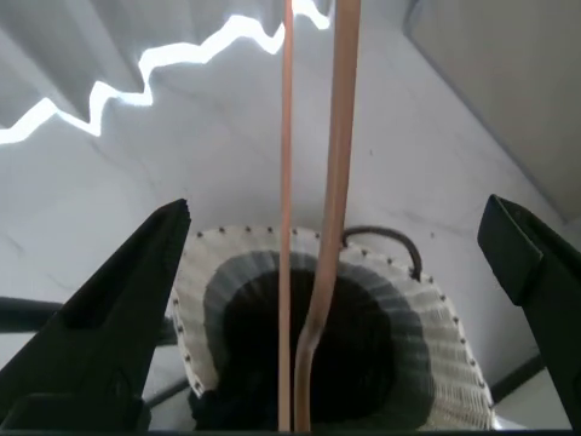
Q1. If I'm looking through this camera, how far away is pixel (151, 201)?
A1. About 103.3 cm.

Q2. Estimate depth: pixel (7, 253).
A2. About 97.8 cm.

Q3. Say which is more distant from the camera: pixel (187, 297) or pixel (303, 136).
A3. Pixel (303, 136).

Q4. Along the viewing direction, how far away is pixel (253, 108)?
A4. About 111.8 cm.

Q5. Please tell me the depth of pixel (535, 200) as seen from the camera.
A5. About 108.6 cm.

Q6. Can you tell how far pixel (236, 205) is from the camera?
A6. About 104.5 cm.

